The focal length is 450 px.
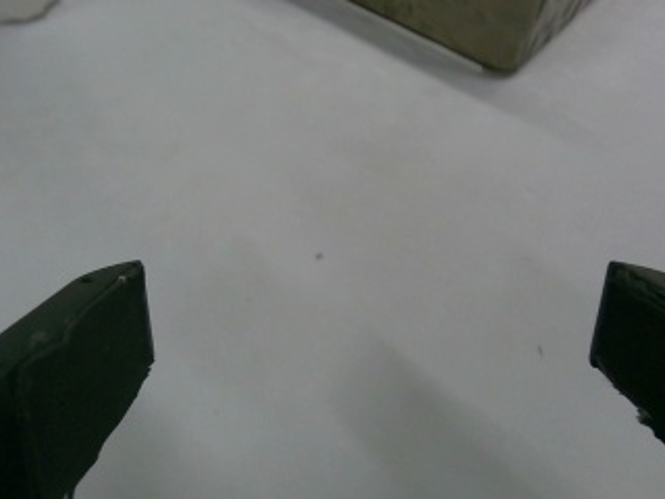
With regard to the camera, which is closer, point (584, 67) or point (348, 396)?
point (348, 396)

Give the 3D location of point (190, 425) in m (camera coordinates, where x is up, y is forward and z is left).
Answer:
(-0.055, 0.140, 0.044)

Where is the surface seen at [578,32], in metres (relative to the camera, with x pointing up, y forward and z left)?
(0.114, 0.237, -0.129)

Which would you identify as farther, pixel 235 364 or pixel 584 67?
pixel 584 67

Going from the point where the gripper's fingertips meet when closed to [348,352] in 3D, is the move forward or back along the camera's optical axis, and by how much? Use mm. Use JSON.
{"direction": "forward", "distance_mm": 39}

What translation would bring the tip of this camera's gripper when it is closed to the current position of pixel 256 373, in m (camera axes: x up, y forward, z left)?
(-0.032, 0.036, 0.033)

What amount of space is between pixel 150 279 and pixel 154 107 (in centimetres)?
9.5

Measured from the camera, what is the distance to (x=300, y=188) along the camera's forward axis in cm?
18.8

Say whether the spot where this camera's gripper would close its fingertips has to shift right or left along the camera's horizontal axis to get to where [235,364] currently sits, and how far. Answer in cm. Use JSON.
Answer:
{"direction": "left", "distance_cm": 4.0}

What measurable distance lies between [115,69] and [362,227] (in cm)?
15.9

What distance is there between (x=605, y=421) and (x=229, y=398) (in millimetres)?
117

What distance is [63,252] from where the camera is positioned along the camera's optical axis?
0.570 ft

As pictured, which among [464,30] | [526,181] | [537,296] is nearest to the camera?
[537,296]

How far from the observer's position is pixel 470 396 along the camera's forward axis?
0.143 m

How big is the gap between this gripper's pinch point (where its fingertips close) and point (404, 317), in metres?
0.050

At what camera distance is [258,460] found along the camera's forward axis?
134mm

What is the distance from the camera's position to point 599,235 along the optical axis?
6.83 inches

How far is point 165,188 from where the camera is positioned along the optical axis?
0.621 ft

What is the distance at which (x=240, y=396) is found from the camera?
0.474ft

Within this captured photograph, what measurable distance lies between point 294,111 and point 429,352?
12.6 cm

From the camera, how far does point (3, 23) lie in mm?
256

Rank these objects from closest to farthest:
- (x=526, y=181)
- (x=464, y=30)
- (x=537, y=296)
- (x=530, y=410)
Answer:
(x=530, y=410) < (x=537, y=296) < (x=526, y=181) < (x=464, y=30)

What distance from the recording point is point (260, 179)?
0.190 metres

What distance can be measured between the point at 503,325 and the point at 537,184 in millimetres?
67

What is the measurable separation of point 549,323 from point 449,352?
37mm

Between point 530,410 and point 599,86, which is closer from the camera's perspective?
point 530,410

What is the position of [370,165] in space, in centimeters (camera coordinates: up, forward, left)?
(3.6, 19.3, -1.6)
